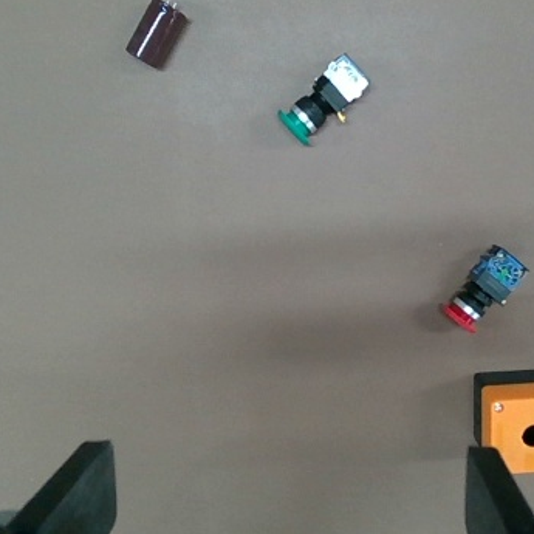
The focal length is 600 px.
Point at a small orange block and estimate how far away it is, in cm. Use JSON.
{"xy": [525, 407], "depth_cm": 52.0}
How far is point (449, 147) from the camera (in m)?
0.538
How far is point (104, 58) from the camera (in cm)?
51.8
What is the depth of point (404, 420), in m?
0.586
